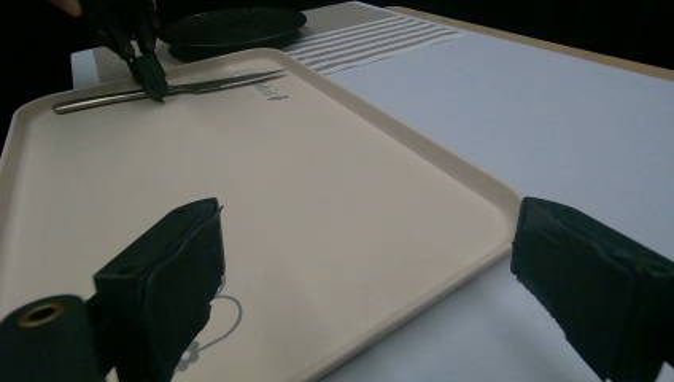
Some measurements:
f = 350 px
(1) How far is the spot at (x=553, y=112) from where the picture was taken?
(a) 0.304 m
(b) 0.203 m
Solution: (a) 0.304 m
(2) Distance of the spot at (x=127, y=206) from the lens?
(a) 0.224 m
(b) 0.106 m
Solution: (a) 0.224 m
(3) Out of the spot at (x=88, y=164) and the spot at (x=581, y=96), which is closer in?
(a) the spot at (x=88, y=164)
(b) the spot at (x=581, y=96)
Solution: (a) the spot at (x=88, y=164)
